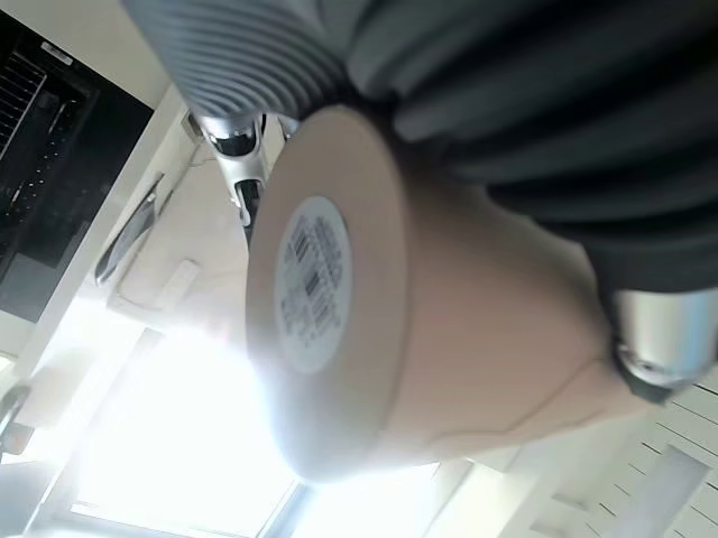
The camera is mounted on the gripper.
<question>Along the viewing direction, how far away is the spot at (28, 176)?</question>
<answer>762 millimetres</answer>
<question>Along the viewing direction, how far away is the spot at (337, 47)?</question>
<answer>62 millimetres</answer>
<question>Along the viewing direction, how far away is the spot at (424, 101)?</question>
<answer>58 millimetres</answer>
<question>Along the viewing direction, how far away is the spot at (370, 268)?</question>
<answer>72 millimetres</answer>
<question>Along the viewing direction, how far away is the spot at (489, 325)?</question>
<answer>76 millimetres</answer>
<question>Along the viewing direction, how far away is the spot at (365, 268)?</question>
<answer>73 millimetres</answer>
